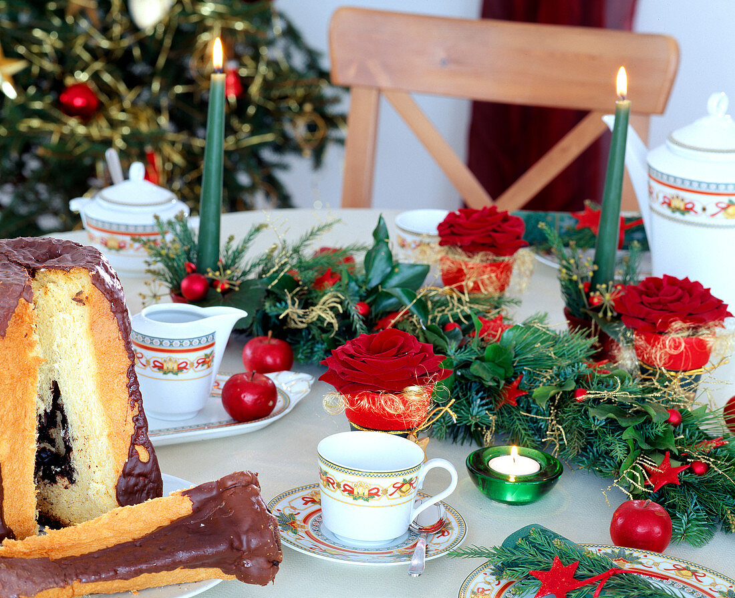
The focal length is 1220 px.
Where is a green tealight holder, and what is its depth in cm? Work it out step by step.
Position in the image: (513, 482)
Opposite edges: (468, 471), (557, 479)
Size in pixels = √((557 - 468)² + (479 - 471)²) = 89 px
True size ≈ 7.1 cm
Distance = focal length · true size / size in pixels = 1220 · 7.1 / 89 = 97.3 cm
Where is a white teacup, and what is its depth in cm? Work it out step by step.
Position in the image: (373, 484)
Opposite edges: (321, 493), (456, 472)
Size in pixels = √((456 - 321)² + (493 - 472)²) = 137 px
True size ≈ 10.1 cm
Distance = focal length · true size / size in pixels = 1220 · 10.1 / 137 = 89.9 cm
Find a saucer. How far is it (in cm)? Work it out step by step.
Position in the image: (337, 550)
Opposite edges: (268, 508), (455, 547)
Size in pixels = √((455 - 268)² + (547 - 508)²) = 191 px
True size ≈ 14.2 cm
Distance = focal length · true size / size in pixels = 1220 · 14.2 / 191 = 90.7 cm
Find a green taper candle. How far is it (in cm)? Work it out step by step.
Position in the image: (212, 170)
Opposite edges: (205, 273), (218, 37)
Size in pixels = √((218 - 205)² + (273 - 37)²) = 236 px
True size ≈ 23.5 cm
Distance = focal length · true size / size in pixels = 1220 · 23.5 / 236 = 121.5 cm
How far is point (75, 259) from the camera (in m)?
0.88
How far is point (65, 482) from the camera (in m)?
0.90
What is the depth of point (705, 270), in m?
1.23
